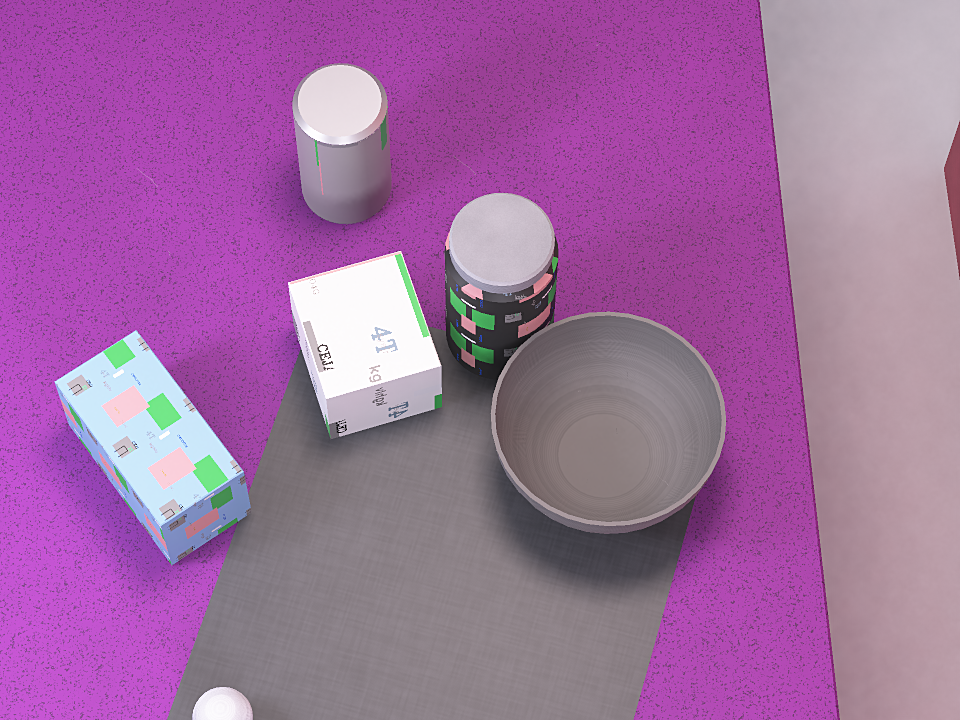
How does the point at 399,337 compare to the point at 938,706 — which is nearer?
the point at 399,337

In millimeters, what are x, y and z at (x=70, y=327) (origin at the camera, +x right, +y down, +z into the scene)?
(-293, -23, 1854)

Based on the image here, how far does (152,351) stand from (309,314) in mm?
110

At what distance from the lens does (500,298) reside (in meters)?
1.721

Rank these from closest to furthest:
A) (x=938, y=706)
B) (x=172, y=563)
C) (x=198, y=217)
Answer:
(x=172, y=563) → (x=198, y=217) → (x=938, y=706)

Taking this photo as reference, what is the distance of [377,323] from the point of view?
1.779m

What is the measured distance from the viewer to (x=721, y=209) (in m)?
1.899

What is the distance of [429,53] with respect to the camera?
1956 mm

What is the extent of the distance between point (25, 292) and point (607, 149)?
0.438 metres

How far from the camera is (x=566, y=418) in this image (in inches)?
71.59

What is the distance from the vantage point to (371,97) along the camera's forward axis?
1796 millimetres

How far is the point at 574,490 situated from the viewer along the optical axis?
1.796 m

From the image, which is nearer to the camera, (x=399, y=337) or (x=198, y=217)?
(x=399, y=337)

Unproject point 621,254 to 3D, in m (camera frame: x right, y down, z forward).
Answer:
(0.103, -0.077, 1.882)

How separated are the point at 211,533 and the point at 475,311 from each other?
238mm

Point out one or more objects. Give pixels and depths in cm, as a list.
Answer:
- jar [498, 280]: 170.7 cm

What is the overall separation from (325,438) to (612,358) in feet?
0.685

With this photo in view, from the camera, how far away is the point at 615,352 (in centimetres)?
181.0
